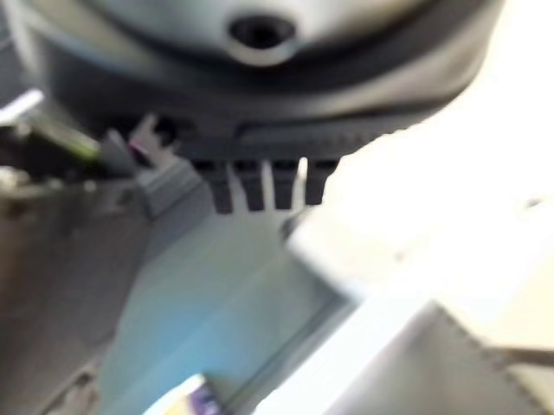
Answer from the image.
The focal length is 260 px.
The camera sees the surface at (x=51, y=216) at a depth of 6.0 cm.
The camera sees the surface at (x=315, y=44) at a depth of 4.6 cm.
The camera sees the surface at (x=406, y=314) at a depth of 22.7 cm.
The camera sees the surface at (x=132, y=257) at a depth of 9.1 cm.
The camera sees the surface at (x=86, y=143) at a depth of 6.6 cm.
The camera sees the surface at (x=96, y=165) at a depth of 7.0 cm.
